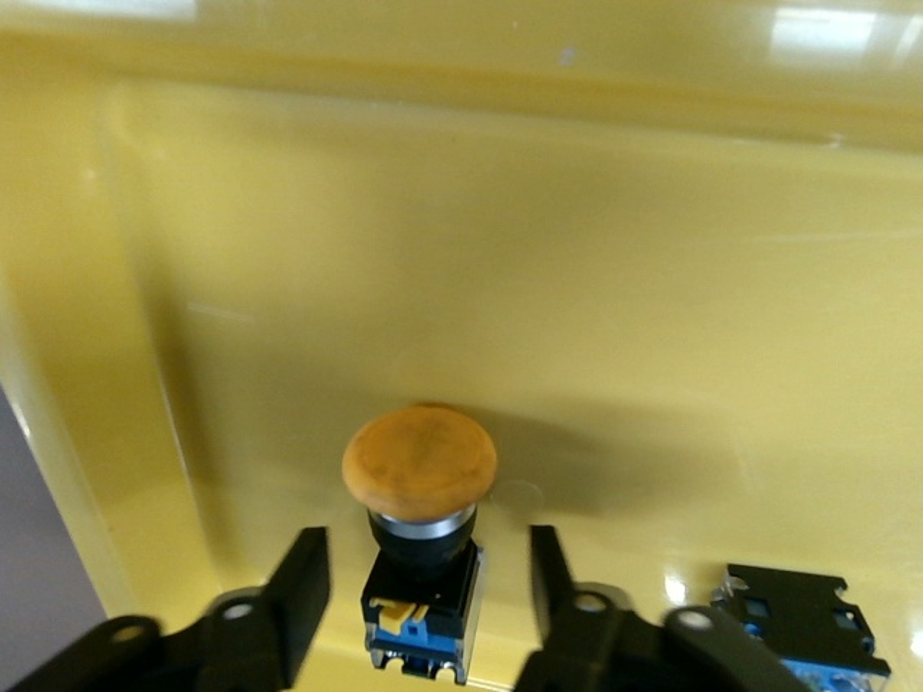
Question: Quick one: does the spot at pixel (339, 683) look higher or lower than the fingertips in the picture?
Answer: lower

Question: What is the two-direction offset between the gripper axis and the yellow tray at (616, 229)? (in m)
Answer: 0.044 meters right, 0.090 meters up

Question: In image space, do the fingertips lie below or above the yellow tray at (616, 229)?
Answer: below

